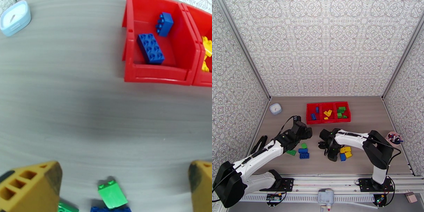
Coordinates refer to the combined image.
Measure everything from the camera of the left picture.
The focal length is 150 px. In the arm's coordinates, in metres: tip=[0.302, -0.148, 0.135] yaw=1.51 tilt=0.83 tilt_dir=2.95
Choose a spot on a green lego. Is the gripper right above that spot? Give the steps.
Green lego: pixel (112, 193)
Going straight down, the gripper lands at: (110, 161)
Gap right in the image ≈ 0.002 m
Gap up in the image ≈ -0.050 m
Image right, in the arm's axes = (cos(yaw), sin(yaw)) = (cos(1.51), sin(1.51)) = (0.061, 0.998)
Image up, in the arm's axes = (-sin(yaw), cos(yaw)) = (-0.998, 0.061)
Move = gap right · image right + gap up · image up = 0.002 · (0.061, 0.998) + (-0.050) · (-0.998, 0.061) = (0.050, -0.001) m
Goal = tip + move = (0.302, -0.148) + (0.050, -0.001) = (0.352, -0.149) m
Length of the move = √(0.050² + (-0.001)²) = 0.050 m
Lined up (within 0.02 m)? 0.050 ≥ 0.02, so no
